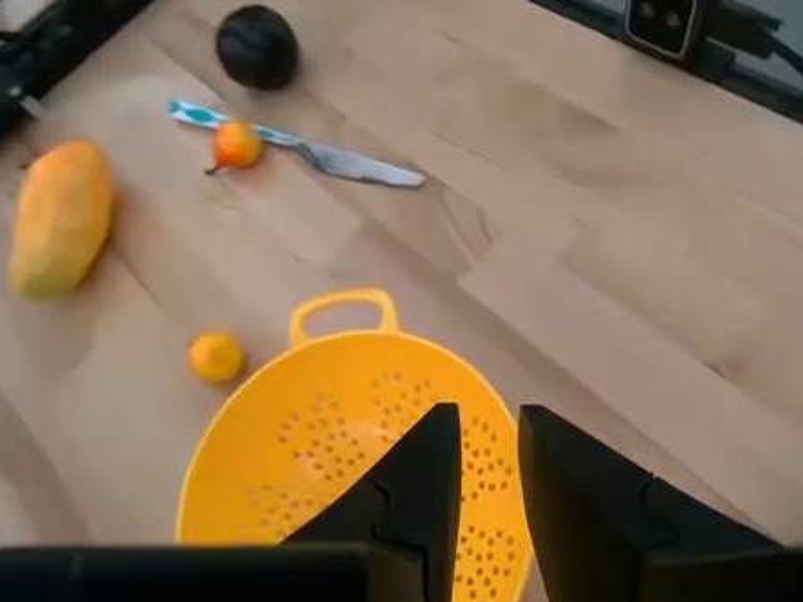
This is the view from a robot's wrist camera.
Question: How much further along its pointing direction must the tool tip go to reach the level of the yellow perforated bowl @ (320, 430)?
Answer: roughly 16.3cm

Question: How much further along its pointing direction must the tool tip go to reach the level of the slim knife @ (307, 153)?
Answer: roughly 32.7cm

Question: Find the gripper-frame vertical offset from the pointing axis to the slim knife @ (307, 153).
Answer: 3.3cm up

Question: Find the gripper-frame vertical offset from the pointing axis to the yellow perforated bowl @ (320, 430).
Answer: 9.0cm down

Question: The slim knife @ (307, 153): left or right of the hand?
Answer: left

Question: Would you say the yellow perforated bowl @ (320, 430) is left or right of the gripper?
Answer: left

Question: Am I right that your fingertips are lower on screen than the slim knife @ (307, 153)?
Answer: yes

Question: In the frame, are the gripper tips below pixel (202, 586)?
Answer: no

